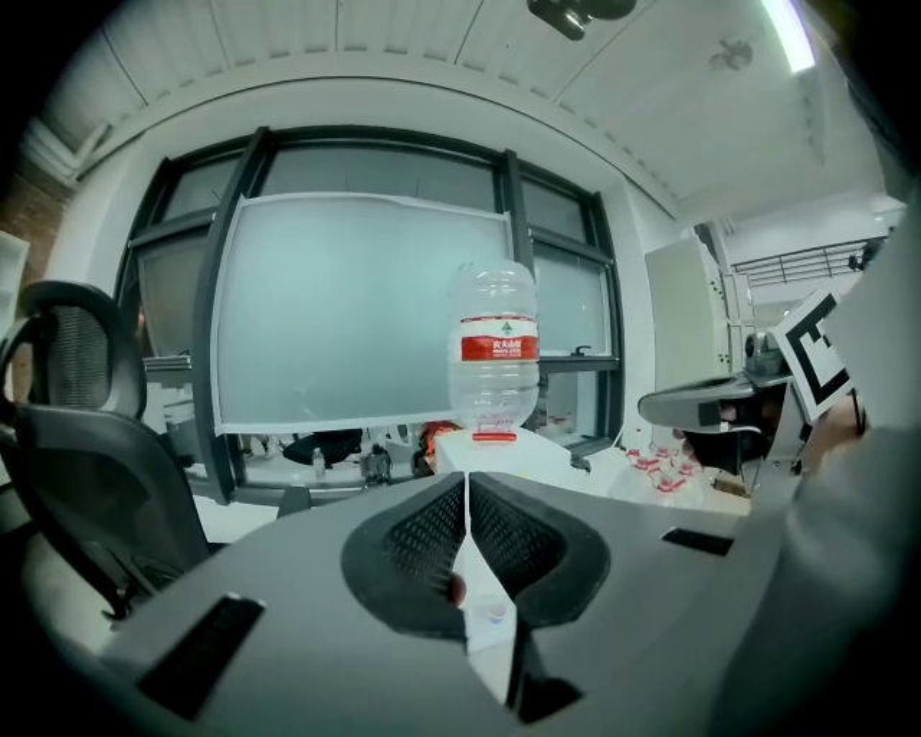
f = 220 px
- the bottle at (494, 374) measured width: 20.7 cm.
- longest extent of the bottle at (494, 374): 41.3 cm.
